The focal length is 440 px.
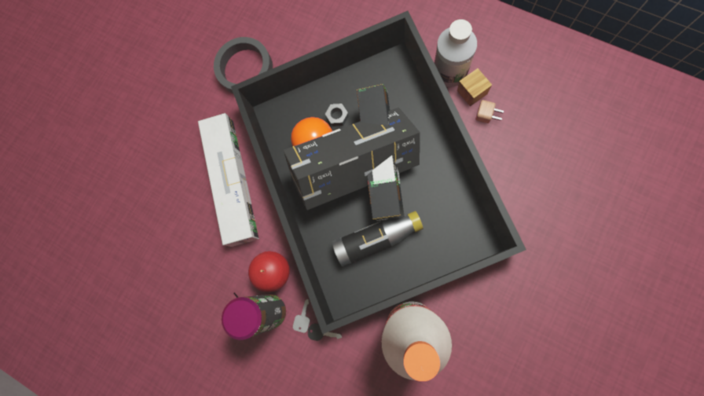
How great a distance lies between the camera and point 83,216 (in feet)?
2.463

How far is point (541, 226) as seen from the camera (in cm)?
66.9

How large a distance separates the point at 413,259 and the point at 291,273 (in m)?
0.193

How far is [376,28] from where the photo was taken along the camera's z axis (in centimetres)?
67.8

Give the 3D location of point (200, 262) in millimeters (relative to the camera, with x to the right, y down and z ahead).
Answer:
(-247, 106, 714)

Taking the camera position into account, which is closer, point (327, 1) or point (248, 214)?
point (248, 214)

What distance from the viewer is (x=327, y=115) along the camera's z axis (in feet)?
2.356

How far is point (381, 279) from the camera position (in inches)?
26.61

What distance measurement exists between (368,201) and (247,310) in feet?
0.837

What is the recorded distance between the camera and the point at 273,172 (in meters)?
0.690

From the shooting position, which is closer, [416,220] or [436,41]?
[416,220]

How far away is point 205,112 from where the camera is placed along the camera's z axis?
764 millimetres

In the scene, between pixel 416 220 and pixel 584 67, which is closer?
pixel 416 220

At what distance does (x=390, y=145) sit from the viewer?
0.618 meters

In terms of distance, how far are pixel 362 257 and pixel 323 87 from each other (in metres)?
0.298

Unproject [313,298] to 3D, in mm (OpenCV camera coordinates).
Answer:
(-53, 140, 610)

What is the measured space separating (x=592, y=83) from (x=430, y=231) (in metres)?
0.355

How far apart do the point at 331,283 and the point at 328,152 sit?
0.683ft

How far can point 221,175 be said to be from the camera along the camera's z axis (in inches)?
27.49

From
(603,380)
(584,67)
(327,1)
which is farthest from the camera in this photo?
(327,1)

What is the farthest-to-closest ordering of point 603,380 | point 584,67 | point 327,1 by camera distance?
point 327,1
point 584,67
point 603,380

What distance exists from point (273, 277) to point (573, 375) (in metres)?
0.452

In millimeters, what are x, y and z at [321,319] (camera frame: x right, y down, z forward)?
(-42, 167, 603)
